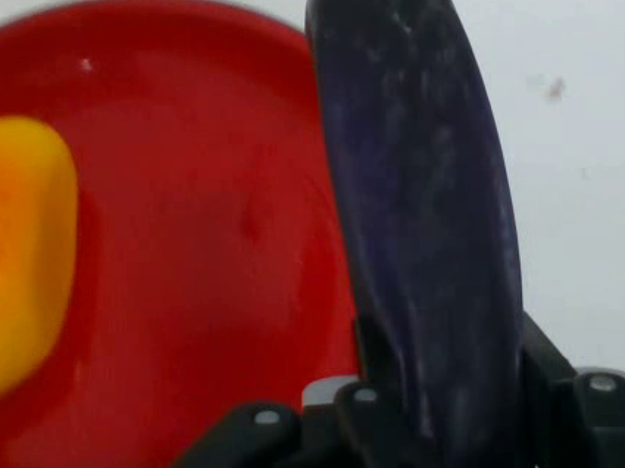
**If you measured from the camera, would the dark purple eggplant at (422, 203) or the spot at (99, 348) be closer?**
The dark purple eggplant at (422, 203) is closer to the camera.

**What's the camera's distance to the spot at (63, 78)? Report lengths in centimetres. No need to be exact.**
I'd say 40 centimetres.

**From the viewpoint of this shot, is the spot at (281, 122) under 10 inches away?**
No.

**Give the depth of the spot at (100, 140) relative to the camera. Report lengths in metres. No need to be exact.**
I'd estimate 0.40 metres.

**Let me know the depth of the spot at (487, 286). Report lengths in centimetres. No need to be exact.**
That's 18 centimetres.

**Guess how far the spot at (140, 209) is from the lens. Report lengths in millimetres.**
Roughly 392 millimetres from the viewpoint.

